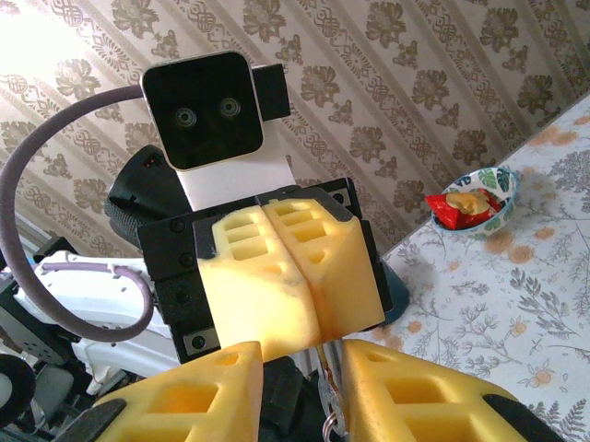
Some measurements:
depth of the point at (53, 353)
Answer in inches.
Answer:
Maybe 14.9 inches.
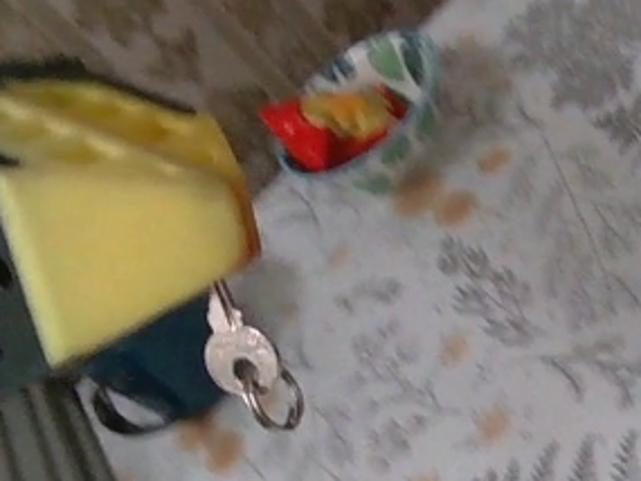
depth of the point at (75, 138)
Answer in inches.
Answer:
Maybe 6.4 inches.
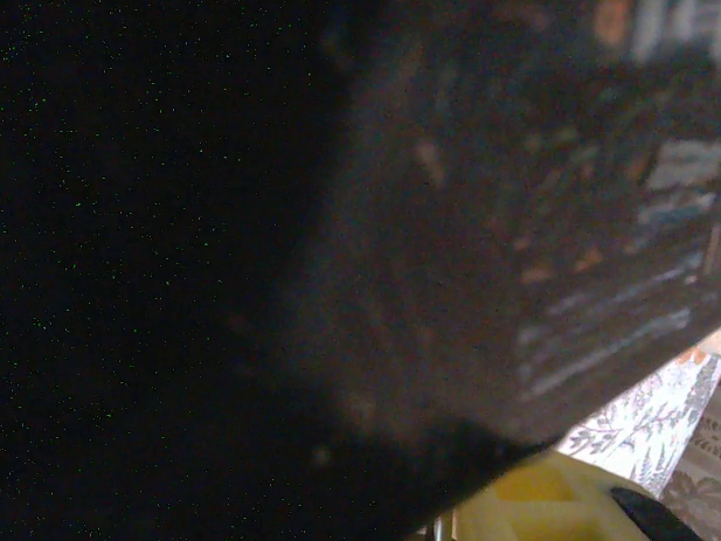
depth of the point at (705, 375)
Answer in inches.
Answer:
Maybe 14.8 inches.
